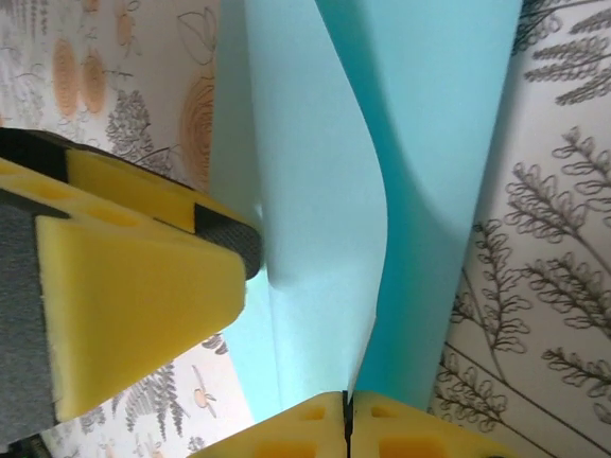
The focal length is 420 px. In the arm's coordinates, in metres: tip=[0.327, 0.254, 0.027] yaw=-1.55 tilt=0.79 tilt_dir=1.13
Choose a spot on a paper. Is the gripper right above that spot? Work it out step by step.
Paper: at (318, 169)
Spot straight below the gripper: (379, 393)
Error right in the picture ≈ -0.017 m
Error up in the picture ≈ 0.055 m
Picture right, in the arm's axes = (cos(yaw), sin(yaw)) = (cos(-1.55), sin(-1.55)) = (0.021, -1.000)
Picture up, in the arm's axes = (-sin(yaw), cos(yaw)) = (1.000, 0.021)
Move = error right × picture right + error up × picture up = -0.017 × (0.021, -1.000) + 0.055 × (1.000, 0.021) = (0.055, 0.018) m
Target = tip + move = (0.327, 0.254) + (0.055, 0.018) = (0.382, 0.272) m
Length of the move = √(0.055² + 0.018²) = 0.058 m
Lined up (within 0.02 m)? 0.058 ≥ 0.02, so no
